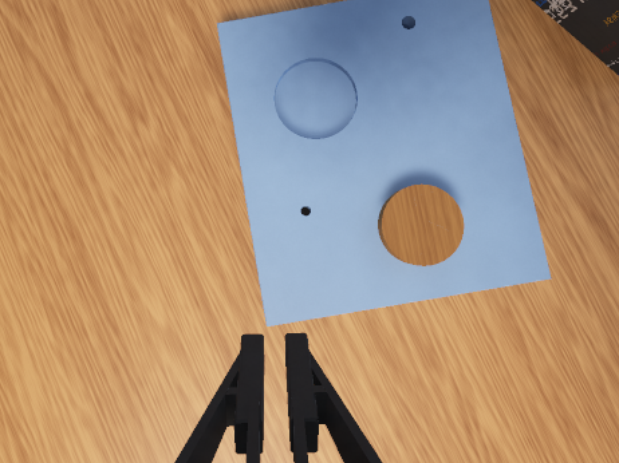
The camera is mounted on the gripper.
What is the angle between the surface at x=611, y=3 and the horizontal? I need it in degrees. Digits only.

90

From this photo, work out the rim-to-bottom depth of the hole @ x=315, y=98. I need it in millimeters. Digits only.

6

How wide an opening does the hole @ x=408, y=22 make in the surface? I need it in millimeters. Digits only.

8

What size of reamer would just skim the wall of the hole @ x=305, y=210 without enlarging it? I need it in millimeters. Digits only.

6

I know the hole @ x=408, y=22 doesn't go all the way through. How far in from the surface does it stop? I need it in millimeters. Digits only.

12

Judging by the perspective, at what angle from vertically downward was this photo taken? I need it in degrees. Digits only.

3

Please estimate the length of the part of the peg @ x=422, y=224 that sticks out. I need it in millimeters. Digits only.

12

